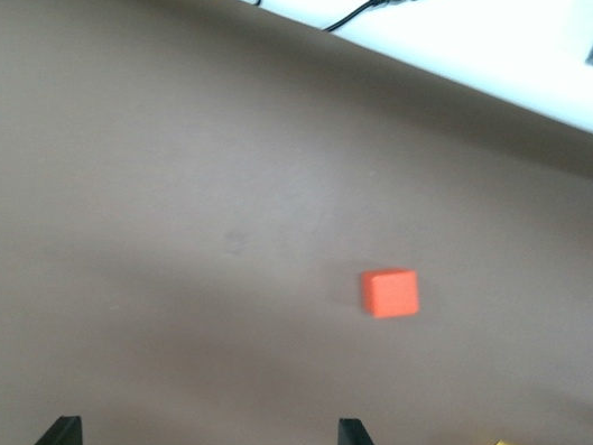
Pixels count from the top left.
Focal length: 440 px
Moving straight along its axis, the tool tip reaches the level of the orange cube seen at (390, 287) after 0.341 metres.
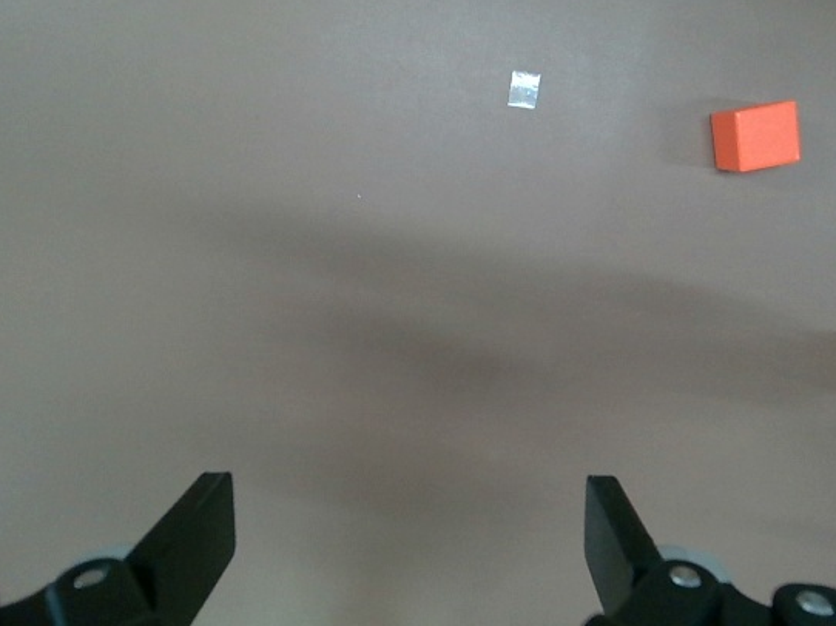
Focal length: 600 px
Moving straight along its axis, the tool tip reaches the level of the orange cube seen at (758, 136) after 0.327 metres.
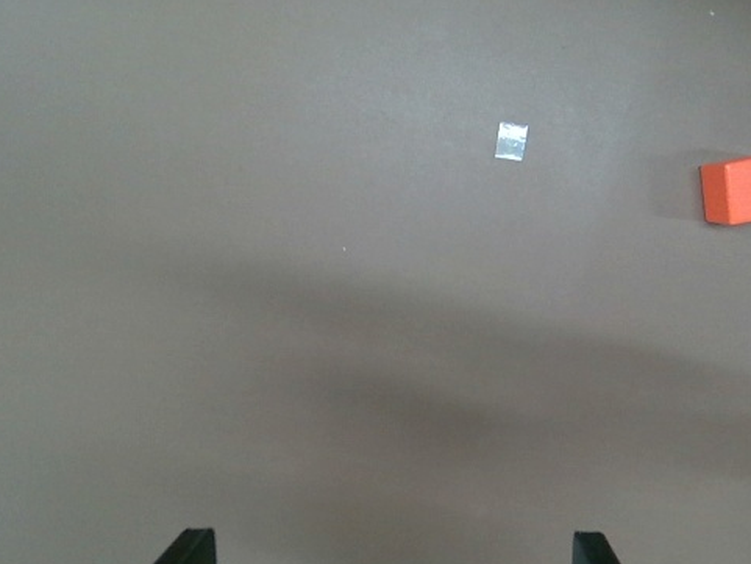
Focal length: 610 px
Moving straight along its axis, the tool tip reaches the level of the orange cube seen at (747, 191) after 0.327 metres.
